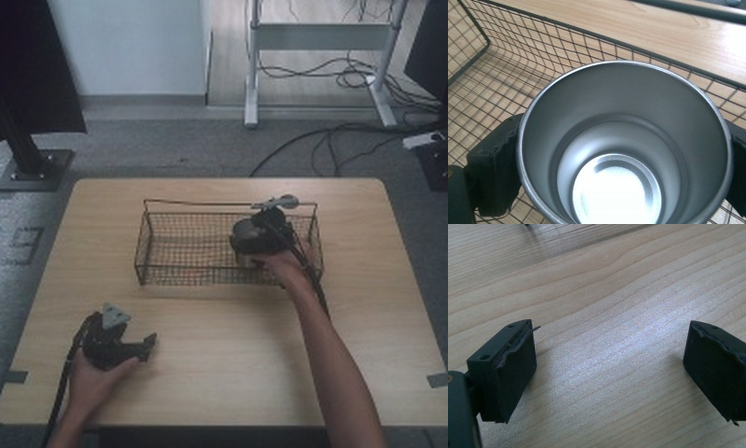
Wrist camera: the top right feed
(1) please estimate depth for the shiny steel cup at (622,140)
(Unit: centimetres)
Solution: 11.7 cm.
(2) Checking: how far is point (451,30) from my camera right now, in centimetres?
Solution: 29.7 cm.
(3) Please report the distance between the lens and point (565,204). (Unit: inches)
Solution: 3.8 in.
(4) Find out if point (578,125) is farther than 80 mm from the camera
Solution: Yes.
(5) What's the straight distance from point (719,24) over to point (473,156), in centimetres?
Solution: 28.8 cm.
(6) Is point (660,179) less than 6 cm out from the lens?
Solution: No.
